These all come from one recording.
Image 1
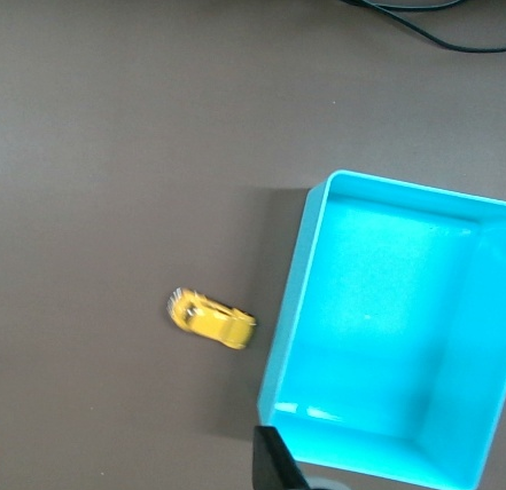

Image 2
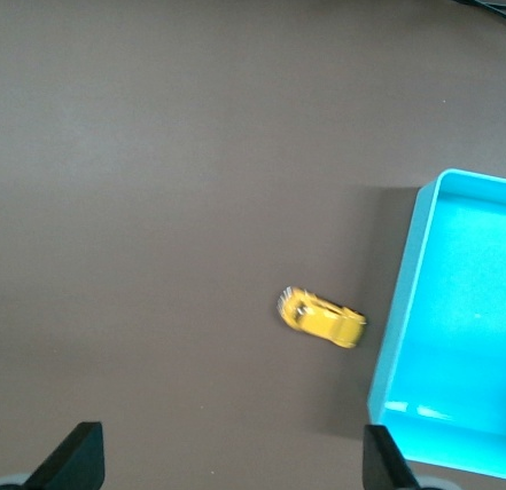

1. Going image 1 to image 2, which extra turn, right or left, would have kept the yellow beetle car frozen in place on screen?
right
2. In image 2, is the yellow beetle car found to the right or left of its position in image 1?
right
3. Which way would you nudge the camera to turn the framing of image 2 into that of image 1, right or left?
right
